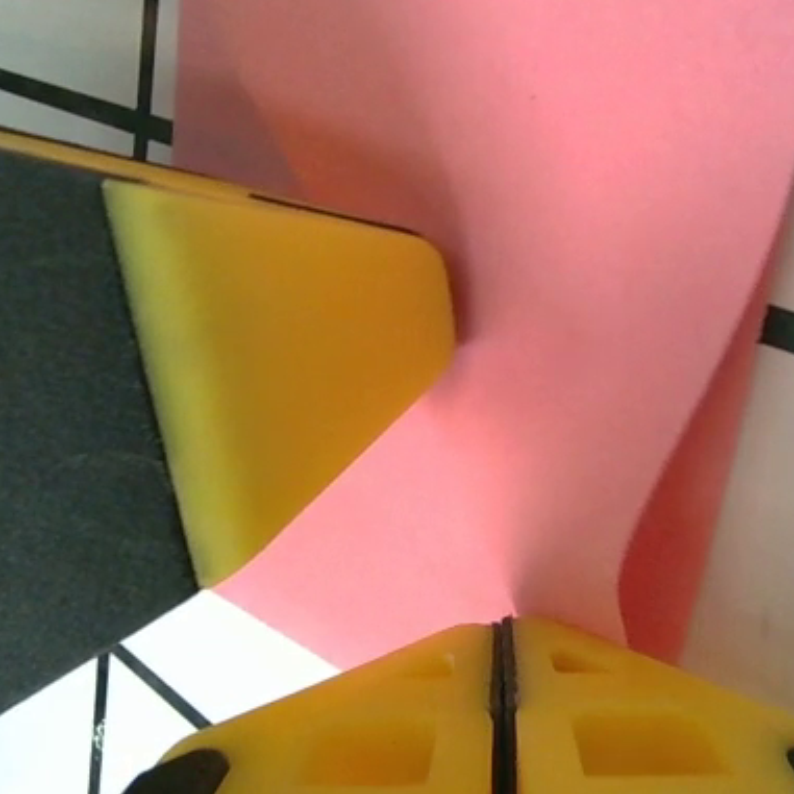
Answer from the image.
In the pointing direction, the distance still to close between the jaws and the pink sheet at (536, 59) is 1.0 inches.
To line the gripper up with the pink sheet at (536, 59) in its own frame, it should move 0.1 inches right and 2.4 inches up.
